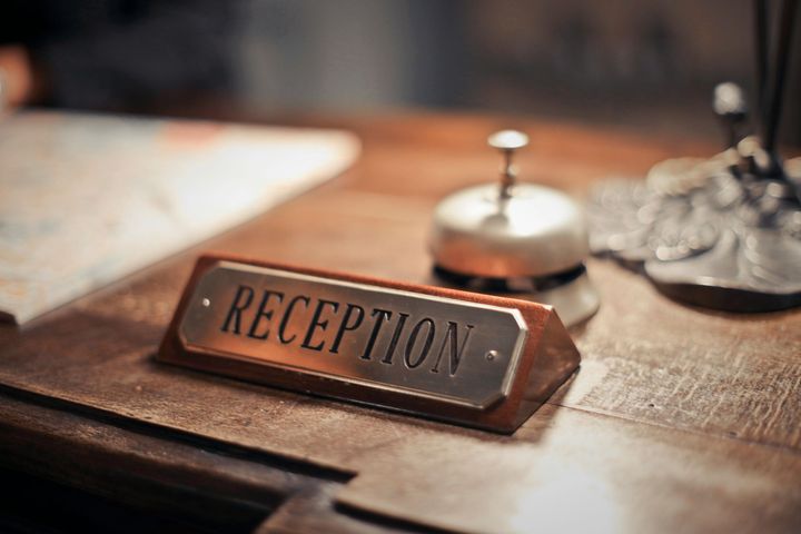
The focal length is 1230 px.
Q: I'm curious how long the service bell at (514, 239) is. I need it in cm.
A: around 8.2 cm
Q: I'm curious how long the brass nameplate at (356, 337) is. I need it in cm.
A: around 16.7 cm
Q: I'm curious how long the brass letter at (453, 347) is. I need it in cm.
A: around 2.1 cm
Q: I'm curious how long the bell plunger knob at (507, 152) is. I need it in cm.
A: around 3.1 cm
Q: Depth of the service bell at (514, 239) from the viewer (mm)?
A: around 548 mm
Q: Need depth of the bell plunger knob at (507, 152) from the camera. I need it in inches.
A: around 22.1 in
